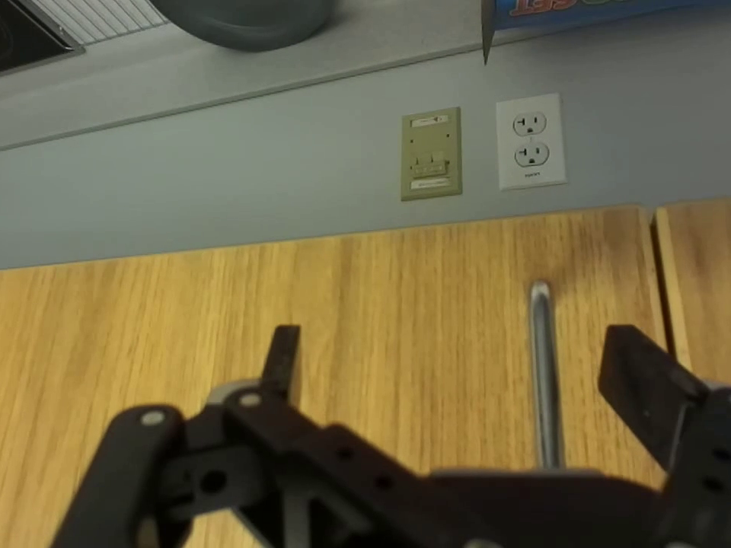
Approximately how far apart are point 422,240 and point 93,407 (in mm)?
162

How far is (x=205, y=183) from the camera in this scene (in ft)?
2.511

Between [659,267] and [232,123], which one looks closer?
[659,267]

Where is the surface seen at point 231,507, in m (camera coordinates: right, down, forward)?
(-0.028, 0.049, 0.116)

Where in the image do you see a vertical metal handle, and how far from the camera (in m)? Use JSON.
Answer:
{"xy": [544, 373], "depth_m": 0.183}

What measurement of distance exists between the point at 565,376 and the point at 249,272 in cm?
13.3

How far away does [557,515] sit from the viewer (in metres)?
0.088

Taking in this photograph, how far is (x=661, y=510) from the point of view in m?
0.079

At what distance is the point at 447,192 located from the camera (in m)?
0.639

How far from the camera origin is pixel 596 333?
7.79 inches

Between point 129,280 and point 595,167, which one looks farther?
point 595,167

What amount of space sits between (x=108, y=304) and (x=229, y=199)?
0.497 metres

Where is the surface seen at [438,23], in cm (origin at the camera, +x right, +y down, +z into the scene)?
(9.2, -32.1, 72.2)

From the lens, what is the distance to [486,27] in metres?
0.556

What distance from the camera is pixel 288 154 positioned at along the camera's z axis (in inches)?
28.87

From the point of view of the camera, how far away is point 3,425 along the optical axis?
0.841 feet

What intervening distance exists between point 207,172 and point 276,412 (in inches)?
28.00

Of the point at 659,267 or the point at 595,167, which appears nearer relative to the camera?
the point at 659,267
